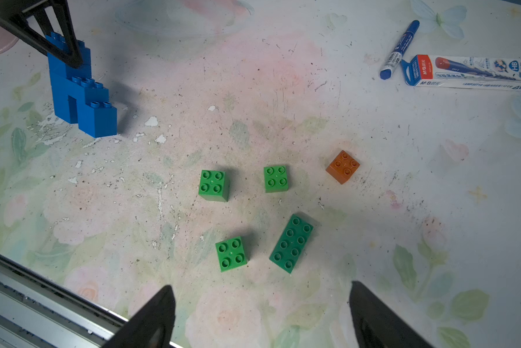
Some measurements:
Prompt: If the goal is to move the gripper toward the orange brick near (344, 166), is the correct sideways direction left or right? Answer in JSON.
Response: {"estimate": "right"}

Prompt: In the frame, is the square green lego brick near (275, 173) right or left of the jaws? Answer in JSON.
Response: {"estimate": "right"}

